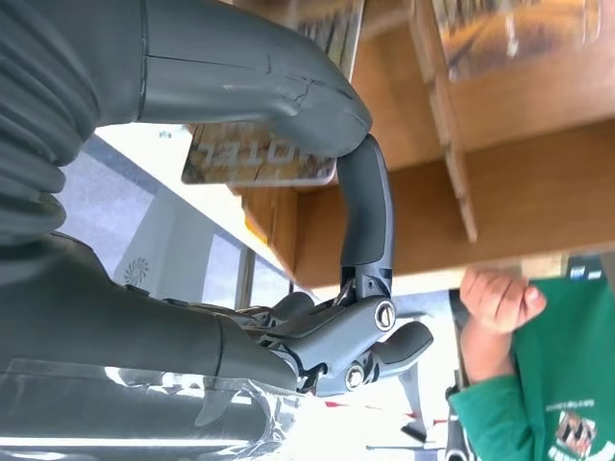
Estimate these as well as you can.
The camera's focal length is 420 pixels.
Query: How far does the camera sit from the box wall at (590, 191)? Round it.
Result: 19 centimetres
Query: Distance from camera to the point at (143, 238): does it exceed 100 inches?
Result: no
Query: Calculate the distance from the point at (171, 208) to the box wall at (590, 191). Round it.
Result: 130 centimetres
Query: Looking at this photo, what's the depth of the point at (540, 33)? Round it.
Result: 17 centimetres
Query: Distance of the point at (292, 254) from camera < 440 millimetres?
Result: yes
